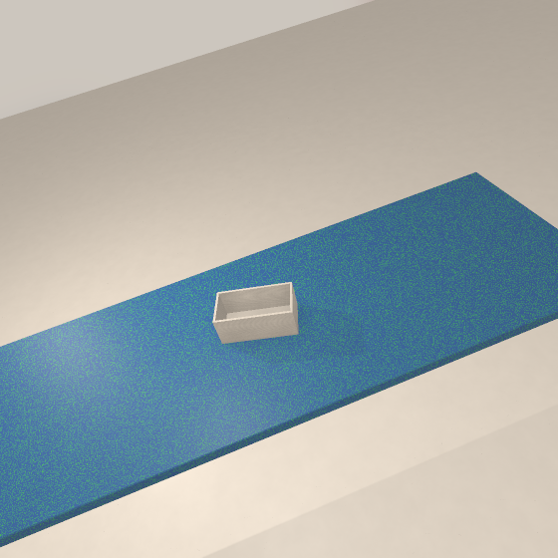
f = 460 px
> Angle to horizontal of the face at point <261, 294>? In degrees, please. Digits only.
90
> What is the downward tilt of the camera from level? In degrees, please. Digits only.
42
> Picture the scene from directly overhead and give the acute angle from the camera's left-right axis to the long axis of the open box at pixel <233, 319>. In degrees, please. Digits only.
0
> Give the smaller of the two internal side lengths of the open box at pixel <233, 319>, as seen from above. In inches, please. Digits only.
3.4
